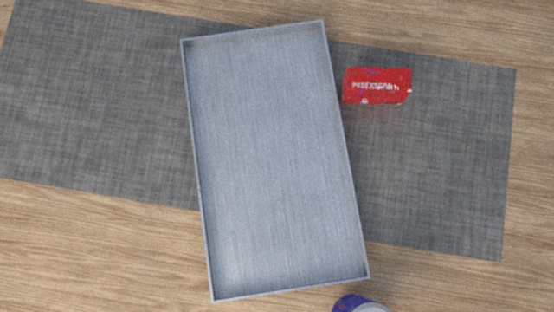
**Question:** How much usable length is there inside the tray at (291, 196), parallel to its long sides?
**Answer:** 325 millimeters

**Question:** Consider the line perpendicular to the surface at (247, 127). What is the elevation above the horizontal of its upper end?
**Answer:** 90°

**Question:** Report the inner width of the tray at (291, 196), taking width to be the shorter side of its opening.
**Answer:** 182 millimeters

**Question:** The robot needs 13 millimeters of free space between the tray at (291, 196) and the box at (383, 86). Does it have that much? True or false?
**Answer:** false

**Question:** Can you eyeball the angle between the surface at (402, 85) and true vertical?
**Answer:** 88°

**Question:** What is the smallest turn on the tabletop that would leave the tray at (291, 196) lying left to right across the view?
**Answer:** 81°

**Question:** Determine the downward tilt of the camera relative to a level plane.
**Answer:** 78°

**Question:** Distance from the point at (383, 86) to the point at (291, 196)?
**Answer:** 175 millimeters

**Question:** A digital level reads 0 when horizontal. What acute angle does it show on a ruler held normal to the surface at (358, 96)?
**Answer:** 0°

